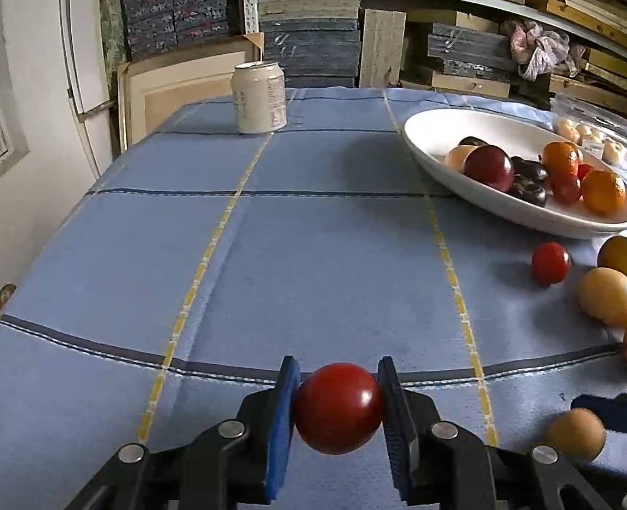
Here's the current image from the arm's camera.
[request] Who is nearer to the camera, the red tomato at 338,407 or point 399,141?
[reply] the red tomato at 338,407
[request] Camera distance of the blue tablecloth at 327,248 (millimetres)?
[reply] 220 millimetres
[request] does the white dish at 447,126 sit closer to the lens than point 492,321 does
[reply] no
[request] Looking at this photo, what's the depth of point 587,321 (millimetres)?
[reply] 157 millimetres
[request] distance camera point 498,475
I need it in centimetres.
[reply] 6 centimetres
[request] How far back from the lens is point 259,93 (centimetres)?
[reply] 36 centimetres
